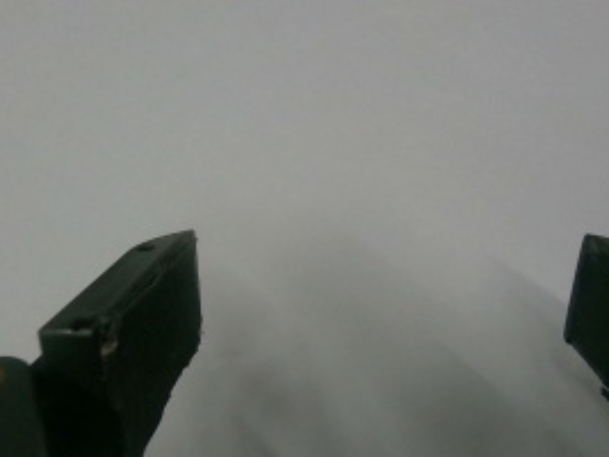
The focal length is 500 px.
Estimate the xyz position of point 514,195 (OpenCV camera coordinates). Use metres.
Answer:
(0.075, -0.012, 0.173)

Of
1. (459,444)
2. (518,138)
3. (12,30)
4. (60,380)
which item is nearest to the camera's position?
(60,380)

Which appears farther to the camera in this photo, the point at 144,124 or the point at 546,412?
the point at 144,124

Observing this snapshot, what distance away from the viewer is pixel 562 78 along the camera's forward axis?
0.211m

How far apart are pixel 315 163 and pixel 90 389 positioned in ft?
0.419

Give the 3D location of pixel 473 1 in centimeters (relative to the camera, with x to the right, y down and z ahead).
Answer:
(8.5, -11.4, 24.6)

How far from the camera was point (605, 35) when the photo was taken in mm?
229

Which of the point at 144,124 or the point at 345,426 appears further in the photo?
the point at 144,124

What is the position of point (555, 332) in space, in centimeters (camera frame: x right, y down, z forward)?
(7.5, 3.1, 14.2)

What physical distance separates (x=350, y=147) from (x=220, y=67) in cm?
7.2

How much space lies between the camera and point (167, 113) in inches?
7.85

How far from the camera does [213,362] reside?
14.1cm

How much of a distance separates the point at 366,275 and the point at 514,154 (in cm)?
8.0

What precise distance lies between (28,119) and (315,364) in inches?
5.66

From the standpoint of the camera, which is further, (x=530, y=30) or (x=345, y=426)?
(x=530, y=30)

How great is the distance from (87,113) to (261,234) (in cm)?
9.0

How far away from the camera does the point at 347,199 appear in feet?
0.568

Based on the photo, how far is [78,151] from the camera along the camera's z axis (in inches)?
7.38

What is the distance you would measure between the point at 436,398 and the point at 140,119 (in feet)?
0.485

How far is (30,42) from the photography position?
8.70 inches

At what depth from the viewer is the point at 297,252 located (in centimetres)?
16.1

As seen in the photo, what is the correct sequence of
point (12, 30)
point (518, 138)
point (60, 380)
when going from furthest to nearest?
point (12, 30) → point (518, 138) → point (60, 380)

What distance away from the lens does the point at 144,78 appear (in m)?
0.210
